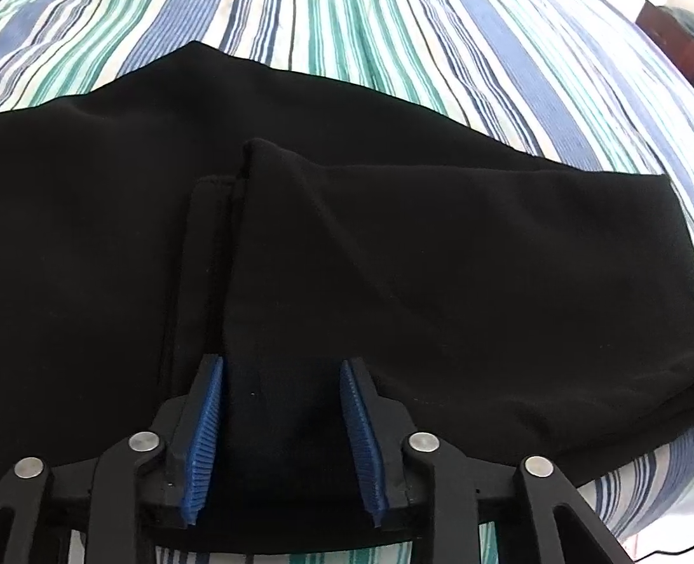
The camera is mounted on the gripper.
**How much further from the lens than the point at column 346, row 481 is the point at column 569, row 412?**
25 mm

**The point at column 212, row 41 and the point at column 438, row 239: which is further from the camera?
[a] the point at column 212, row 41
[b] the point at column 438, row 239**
a

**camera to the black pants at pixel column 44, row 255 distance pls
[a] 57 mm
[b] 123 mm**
b

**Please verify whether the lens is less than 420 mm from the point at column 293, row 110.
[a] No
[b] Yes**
b

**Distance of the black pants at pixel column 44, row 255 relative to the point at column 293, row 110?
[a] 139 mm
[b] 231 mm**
a

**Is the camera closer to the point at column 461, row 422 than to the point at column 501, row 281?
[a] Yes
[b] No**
a

